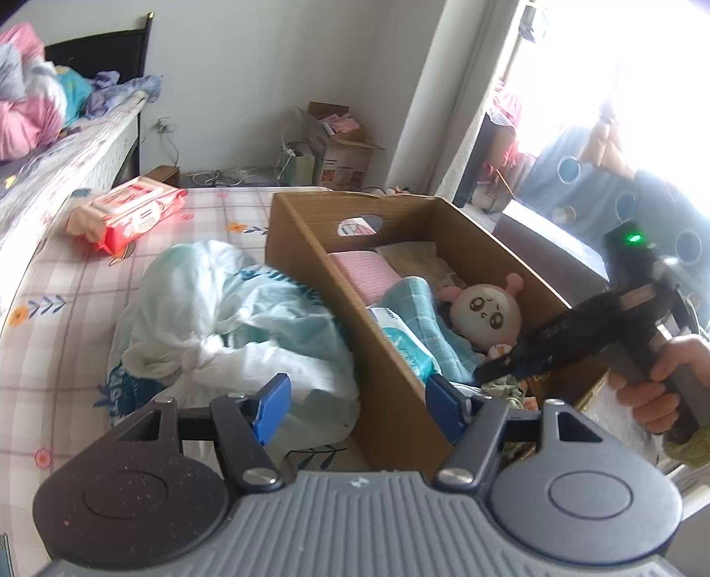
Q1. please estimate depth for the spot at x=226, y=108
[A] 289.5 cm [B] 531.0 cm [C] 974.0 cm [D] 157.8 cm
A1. D

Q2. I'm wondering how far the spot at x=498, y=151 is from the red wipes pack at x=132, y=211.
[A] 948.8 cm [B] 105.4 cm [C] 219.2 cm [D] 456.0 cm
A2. C

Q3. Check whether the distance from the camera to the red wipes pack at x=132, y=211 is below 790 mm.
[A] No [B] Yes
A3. B

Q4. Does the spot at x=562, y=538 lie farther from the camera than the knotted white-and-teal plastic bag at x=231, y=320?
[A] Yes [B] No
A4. B

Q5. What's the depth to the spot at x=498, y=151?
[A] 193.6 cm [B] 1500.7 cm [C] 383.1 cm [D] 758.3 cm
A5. A

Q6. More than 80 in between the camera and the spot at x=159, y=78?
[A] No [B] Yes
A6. A

